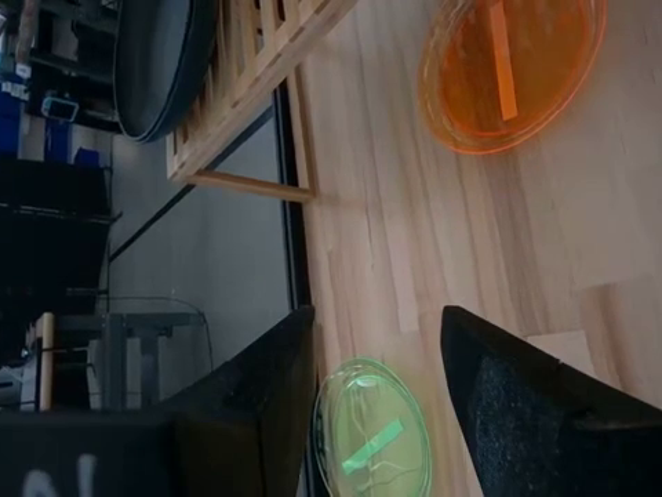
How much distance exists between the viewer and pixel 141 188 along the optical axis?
13.724 ft

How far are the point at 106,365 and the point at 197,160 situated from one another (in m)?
2.643

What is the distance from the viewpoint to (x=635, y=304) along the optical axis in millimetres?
263

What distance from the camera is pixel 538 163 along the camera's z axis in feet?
1.047

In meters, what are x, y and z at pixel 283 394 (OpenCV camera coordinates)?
(-0.007, 0.023, 0.070)

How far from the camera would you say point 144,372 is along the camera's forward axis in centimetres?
293.1

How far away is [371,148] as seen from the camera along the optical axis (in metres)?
0.466

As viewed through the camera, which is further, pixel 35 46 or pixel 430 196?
pixel 35 46

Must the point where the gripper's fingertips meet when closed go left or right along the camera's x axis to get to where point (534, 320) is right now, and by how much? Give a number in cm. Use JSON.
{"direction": "right", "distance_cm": 13.1}

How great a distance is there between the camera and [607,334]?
27.4 cm

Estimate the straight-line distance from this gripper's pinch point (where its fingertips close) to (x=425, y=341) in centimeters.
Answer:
29.3

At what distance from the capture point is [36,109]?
3.705 meters

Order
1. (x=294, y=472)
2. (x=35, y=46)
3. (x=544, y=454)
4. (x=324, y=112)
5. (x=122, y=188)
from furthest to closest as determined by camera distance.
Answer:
1. (x=122, y=188)
2. (x=35, y=46)
3. (x=324, y=112)
4. (x=294, y=472)
5. (x=544, y=454)

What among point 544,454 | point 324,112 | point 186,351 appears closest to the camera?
point 544,454

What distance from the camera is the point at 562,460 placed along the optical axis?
5.8 centimetres

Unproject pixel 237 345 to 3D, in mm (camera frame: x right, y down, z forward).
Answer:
(-511, 536, 2475)

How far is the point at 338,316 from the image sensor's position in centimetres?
48.6

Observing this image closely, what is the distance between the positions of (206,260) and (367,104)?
2593 millimetres

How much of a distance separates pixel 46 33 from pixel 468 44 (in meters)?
4.391

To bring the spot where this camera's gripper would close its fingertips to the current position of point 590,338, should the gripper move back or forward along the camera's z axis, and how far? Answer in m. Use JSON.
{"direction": "forward", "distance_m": 0.172}

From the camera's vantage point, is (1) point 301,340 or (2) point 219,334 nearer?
(1) point 301,340

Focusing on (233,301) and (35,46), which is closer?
(233,301)

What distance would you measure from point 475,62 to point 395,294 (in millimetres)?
214

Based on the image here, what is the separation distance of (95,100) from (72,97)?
19.6 centimetres

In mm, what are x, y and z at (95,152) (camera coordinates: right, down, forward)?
(-2611, -1065, 5037)

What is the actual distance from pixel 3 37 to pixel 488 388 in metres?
4.591

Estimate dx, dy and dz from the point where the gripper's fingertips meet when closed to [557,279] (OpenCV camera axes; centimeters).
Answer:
(14.2, 0.1, 19.2)
